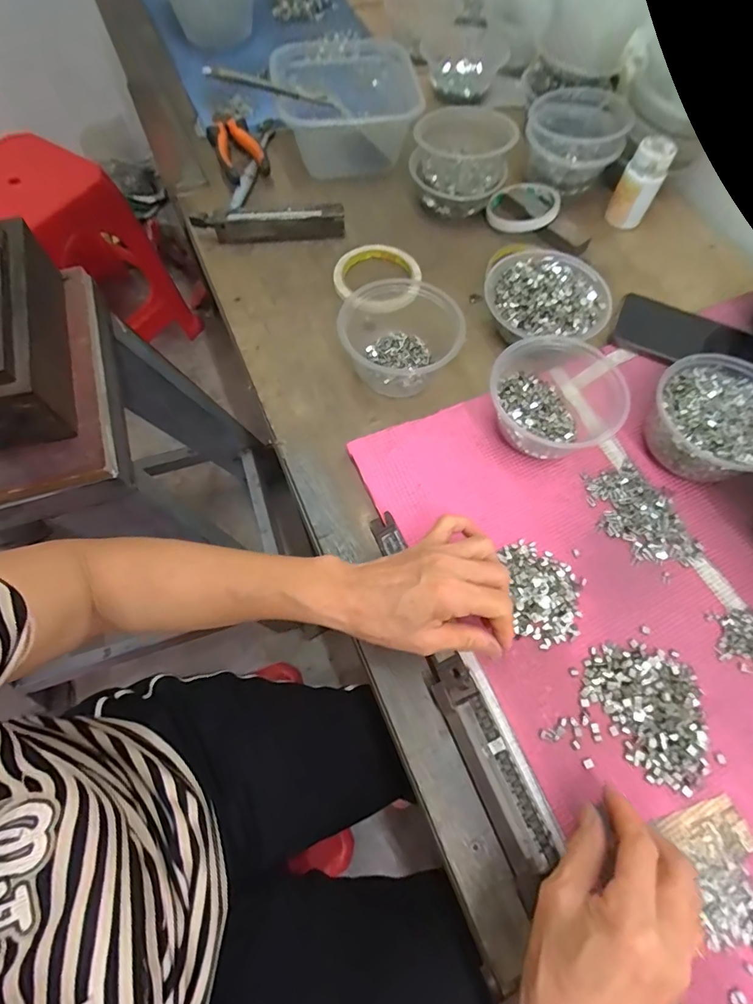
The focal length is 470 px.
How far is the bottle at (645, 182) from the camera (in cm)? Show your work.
Opposite edges: (666, 136), (615, 228)
Real size ~ 12.3 cm
Apparent size = sqrt((666 - 615)**2 + (228 - 136)**2) = 105 px
Distance from the camera = focal length * real size / apparent size = 470 * 12.3 / 105 = 55.1 cm
